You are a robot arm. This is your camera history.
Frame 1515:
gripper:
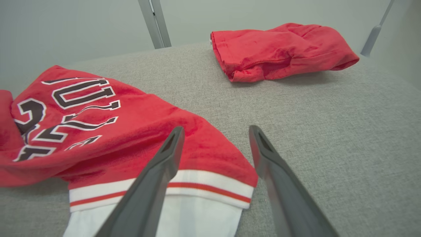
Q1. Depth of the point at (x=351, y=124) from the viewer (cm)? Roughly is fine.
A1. 16

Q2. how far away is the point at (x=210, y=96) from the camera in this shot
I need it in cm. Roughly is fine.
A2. 21

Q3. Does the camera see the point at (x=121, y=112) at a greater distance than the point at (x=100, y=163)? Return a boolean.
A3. True

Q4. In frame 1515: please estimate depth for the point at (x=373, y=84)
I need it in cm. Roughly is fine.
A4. 21

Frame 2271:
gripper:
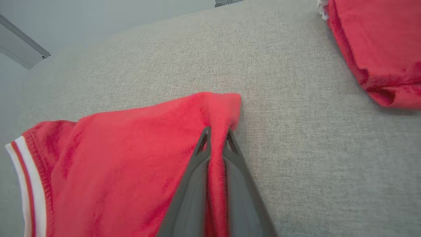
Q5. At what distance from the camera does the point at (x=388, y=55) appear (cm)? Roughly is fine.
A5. 11

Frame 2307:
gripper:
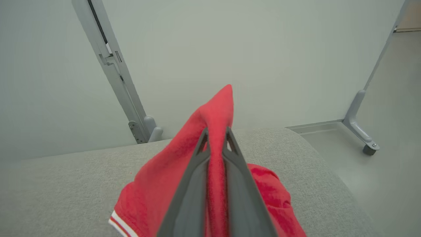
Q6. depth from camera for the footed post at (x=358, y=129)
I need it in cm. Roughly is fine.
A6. 70

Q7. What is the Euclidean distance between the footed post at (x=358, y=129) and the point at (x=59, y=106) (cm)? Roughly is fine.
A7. 117

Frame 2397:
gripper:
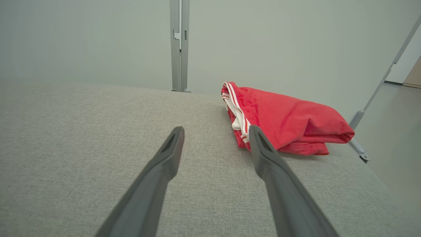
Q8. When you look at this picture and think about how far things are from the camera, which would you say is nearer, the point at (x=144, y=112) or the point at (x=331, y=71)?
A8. point at (x=144, y=112)

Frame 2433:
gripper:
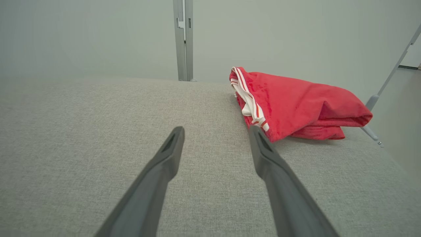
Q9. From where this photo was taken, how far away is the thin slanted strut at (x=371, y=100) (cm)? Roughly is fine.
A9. 74

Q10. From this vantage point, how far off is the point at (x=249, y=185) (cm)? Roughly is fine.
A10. 20

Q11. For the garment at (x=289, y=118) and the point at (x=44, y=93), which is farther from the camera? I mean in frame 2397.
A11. point at (x=44, y=93)

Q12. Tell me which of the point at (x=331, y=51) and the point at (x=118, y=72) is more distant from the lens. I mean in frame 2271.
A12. point at (x=118, y=72)

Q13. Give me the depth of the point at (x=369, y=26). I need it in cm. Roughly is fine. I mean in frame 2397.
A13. 56

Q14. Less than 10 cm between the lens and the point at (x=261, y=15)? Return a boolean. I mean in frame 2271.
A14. False

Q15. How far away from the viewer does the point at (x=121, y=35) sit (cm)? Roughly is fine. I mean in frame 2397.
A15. 59

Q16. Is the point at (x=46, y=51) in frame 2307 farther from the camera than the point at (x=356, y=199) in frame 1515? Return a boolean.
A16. True

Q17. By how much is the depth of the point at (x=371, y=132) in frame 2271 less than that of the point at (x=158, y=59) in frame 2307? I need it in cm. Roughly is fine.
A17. 34

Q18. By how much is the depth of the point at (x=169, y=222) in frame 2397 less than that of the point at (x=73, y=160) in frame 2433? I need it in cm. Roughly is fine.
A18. 3

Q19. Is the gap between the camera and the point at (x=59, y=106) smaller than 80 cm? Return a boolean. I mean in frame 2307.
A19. True

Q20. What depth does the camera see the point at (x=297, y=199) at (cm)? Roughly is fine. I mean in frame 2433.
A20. 6

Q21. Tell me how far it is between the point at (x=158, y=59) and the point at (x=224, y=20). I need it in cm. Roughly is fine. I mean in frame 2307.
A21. 20

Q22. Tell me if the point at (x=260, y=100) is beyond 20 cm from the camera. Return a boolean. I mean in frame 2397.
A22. True

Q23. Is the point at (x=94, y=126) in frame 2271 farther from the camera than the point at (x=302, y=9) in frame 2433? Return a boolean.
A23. False

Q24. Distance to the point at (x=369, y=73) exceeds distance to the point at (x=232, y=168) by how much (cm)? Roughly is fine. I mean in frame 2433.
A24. 45

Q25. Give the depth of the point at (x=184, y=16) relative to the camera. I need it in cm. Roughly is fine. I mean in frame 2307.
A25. 39

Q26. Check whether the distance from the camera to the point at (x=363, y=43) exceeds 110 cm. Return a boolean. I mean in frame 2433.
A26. False

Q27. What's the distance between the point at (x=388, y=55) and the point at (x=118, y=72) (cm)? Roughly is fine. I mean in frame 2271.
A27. 30

